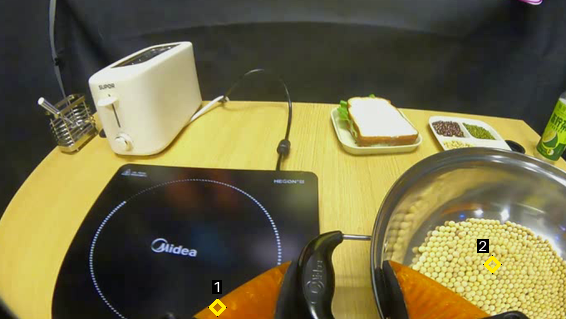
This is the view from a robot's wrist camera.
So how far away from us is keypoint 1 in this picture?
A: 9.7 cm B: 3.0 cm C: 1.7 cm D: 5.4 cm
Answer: A: 9.7 cm
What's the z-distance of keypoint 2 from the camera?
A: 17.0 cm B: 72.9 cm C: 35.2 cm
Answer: A: 17.0 cm
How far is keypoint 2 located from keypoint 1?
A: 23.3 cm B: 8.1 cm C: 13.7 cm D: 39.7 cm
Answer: A: 23.3 cm
